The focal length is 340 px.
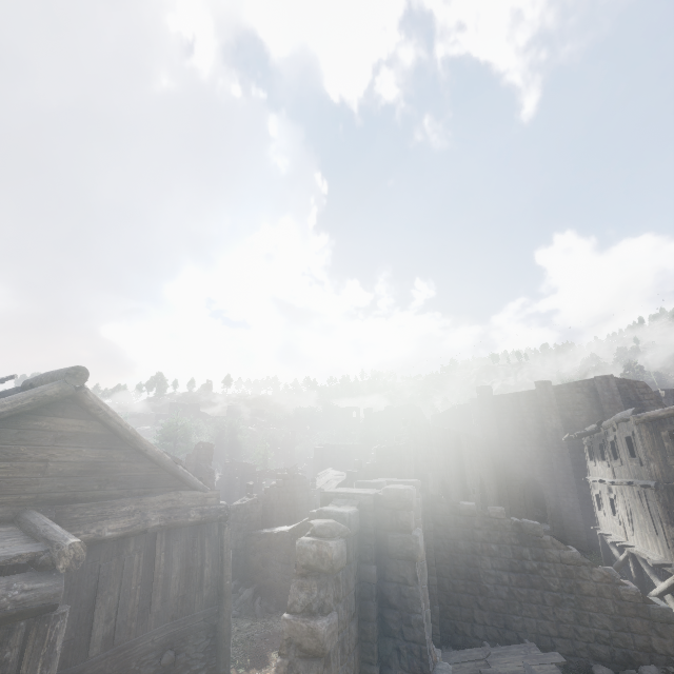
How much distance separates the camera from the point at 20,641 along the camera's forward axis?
5945 mm

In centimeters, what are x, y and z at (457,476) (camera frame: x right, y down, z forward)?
(764, 884, 2136)

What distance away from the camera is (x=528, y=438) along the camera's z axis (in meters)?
29.3

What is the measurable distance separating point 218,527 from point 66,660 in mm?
3817

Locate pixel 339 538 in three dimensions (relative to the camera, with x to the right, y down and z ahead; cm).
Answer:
(5, 380, 635)

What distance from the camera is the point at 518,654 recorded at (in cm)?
1113

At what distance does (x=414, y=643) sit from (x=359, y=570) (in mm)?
1610

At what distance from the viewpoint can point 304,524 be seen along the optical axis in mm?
16891

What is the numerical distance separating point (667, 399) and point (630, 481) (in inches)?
957

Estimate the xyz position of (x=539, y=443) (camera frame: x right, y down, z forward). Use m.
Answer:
(17.27, 9.10, 28.70)

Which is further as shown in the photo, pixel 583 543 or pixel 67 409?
pixel 583 543

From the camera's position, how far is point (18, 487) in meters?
6.63

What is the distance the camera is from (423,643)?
6.60m

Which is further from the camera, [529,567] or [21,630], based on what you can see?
[529,567]

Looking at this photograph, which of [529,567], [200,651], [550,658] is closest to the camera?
[200,651]

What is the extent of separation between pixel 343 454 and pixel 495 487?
16705mm

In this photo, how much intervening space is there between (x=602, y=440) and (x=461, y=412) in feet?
148

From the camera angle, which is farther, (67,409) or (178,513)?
(178,513)

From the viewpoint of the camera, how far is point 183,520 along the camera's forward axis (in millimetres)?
8914

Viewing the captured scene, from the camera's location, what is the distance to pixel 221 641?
8953 mm

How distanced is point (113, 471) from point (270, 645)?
10.9 metres

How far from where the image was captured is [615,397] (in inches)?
1045

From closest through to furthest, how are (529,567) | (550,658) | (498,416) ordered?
1. (550,658)
2. (529,567)
3. (498,416)
